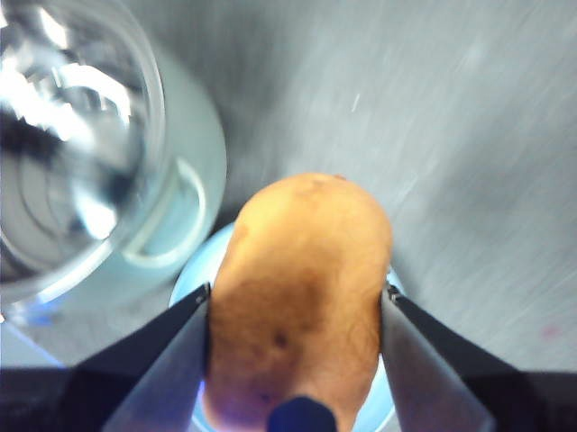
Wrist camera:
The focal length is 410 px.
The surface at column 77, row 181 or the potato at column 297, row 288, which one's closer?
potato at column 297, row 288
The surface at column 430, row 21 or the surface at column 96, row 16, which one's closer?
surface at column 96, row 16
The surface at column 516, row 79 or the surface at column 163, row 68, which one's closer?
surface at column 163, row 68
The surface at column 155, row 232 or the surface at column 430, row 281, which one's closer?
surface at column 155, row 232
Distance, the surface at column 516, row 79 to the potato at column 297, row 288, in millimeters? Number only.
338
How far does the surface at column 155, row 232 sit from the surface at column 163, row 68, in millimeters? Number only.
106
